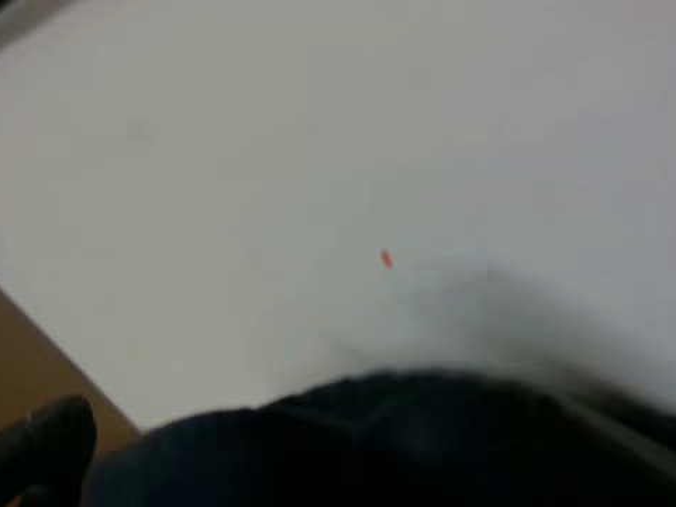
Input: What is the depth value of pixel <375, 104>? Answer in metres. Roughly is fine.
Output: Estimated at 0.22m.
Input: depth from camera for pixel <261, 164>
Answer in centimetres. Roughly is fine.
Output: 25cm, roughly.
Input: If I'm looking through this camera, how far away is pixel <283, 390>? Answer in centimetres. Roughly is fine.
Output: About 37cm.
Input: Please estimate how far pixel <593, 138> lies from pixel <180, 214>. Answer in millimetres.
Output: The distance is about 227mm.
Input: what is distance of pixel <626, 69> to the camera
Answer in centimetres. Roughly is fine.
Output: Somewhere near 19cm.
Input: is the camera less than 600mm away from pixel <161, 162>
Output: yes
